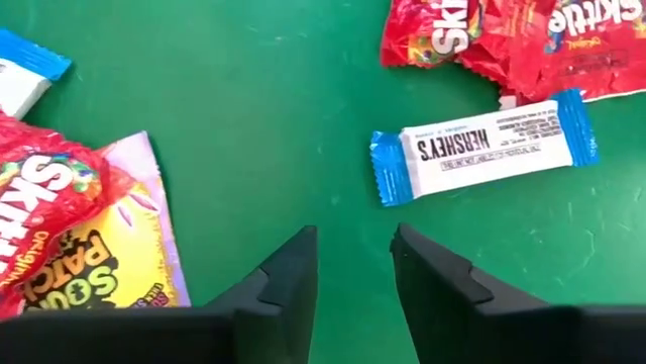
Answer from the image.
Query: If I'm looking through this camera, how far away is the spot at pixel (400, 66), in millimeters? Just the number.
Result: 151
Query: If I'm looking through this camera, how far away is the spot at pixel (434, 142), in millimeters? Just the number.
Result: 137
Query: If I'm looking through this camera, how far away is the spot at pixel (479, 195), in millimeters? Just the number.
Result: 145
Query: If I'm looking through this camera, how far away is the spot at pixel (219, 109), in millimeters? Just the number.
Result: 143
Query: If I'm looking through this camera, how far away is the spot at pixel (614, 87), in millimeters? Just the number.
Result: 153
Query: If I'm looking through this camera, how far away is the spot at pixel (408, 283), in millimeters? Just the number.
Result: 89
